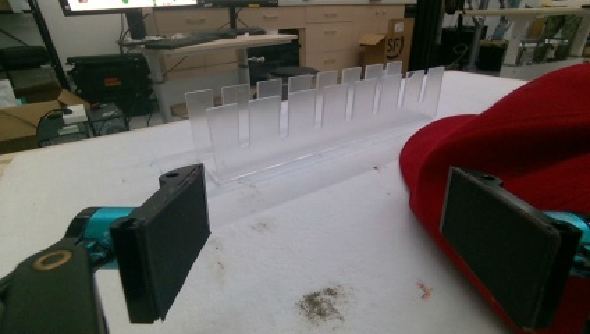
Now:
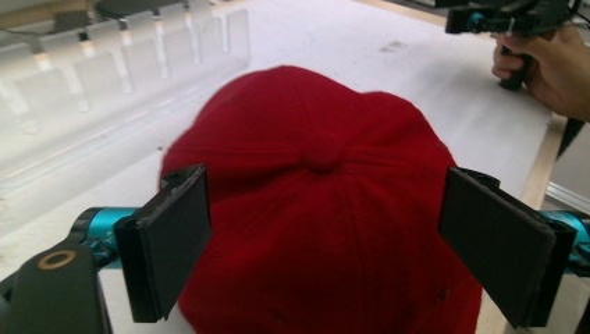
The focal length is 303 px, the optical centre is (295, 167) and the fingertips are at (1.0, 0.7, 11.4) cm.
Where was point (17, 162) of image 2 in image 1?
[263, 161]
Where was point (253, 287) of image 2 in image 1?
out of view
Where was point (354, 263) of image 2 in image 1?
out of view
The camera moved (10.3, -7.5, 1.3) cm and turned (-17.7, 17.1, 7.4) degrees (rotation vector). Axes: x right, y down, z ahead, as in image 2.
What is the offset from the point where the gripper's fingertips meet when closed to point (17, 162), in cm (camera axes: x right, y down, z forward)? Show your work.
Same point in image 1: (263, 161)
Lens distortion: small
Without the rotation = (263, 161) rotated by (17.7, -17.1, -7.4) degrees = (153, 70)
Parallax in x = 153 - 17 = 136 px
Pixels from centre = 153 - 295 = -142 px
Depth = (focal length × move right - pixels from centre × move ahead) / parallax = (303 × 10.3 - (-142) × 1.3) / 136 = (3120.9 - (-184.6)) / 136 = 3305.5 / 136 = 24.3 cm
Right of the camera ≈ -22.5 cm
Down from the camera ≈ -0.4 cm
Offset = (right, down, depth) - fingertips = (-22.5, -0.4, 24.3) - (1.0, 0.7, 11.4) = (-23.5, -1.1, 12.9) cm
Between the fingers? no
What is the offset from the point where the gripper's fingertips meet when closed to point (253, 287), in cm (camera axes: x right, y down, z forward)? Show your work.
Same point in image 1: out of view, so can't triangulate
Estimated depth ≈ 11.8 cm
Right of the camera = (x - centre x) × depth / focal length = (253 - 295) × 11.8 / 303 = -1.6 cm
Down from the camera = (y - centre y) × depth / focal length = (287 - 167) × 11.8 / 303 = 4.7 cm
Offset = (right, down, depth) - fingertips = (-1.6, 4.7, 11.8) - (1.0, 0.7, 11.4) = (-2.6, 4.0, 0.4) cm
Between the fingers? no
